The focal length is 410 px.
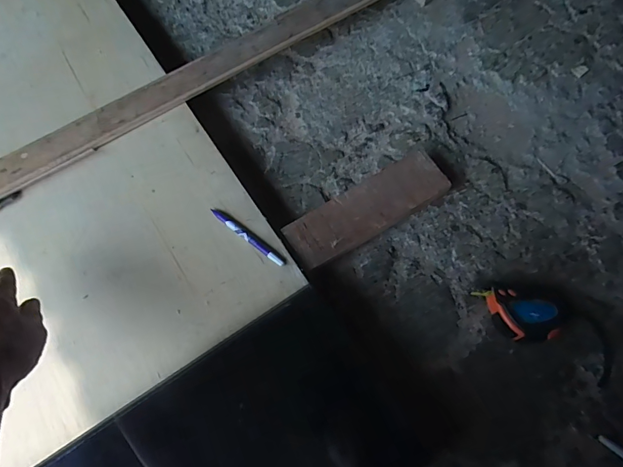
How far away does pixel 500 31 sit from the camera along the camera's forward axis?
2.319ft

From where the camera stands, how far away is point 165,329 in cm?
51.3

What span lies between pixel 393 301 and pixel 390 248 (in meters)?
0.079

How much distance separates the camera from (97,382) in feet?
1.608

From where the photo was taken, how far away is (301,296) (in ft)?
1.671

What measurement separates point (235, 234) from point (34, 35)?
20.39 inches

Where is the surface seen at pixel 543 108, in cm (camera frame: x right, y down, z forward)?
(37.0, -20.0, 66.9)

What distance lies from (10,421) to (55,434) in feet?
0.194

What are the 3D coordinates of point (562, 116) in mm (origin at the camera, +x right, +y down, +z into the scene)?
(394, -184, 659)

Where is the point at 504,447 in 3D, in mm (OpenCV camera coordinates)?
(235, 261, 502)

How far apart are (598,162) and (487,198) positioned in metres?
0.177

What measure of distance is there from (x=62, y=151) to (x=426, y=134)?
0.557 metres

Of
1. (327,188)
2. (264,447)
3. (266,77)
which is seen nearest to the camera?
(264,447)

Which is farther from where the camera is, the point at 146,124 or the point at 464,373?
the point at 146,124

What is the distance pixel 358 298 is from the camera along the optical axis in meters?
0.553

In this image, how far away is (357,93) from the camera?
691 millimetres

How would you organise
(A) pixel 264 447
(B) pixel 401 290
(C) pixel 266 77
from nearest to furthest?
(A) pixel 264 447 < (B) pixel 401 290 < (C) pixel 266 77

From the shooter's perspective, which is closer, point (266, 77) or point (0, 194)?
point (0, 194)

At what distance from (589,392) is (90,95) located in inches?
32.67

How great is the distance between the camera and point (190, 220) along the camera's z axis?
1.847 ft

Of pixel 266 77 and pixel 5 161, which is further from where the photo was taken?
pixel 266 77

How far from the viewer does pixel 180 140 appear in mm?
604

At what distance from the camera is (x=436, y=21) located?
2.366 ft
